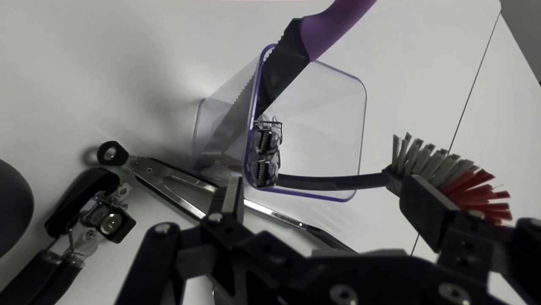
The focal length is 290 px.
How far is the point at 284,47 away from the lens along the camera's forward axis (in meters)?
0.20

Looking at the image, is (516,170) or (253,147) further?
(516,170)

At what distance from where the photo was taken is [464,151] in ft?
2.03

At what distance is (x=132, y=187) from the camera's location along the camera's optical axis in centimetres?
30.5

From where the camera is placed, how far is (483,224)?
11.1 centimetres

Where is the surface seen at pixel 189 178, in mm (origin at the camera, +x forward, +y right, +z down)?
(322, -85, 29)

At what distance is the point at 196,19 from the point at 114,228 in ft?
0.82

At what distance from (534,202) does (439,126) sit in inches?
17.80

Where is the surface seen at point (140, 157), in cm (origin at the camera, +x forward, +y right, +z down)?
(30.5, -13.2, 0.6)

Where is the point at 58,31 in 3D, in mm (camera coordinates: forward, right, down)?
(280, -201, -116)

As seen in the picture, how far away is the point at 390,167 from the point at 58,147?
297 millimetres

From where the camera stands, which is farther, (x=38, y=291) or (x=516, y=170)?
(x=516, y=170)

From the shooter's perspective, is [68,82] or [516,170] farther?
[516,170]

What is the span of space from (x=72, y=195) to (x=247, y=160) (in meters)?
0.18

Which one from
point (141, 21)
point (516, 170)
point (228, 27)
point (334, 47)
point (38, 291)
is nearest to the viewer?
point (38, 291)

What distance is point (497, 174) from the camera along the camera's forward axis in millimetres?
680

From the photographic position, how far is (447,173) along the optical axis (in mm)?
180

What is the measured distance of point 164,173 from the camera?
0.31 metres

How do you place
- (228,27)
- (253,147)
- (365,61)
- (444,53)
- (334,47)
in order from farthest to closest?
(444,53), (365,61), (334,47), (228,27), (253,147)

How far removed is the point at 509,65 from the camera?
73.6cm

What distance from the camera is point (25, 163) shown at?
264mm

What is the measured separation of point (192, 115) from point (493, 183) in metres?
0.70

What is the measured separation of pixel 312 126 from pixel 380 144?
0.501 ft
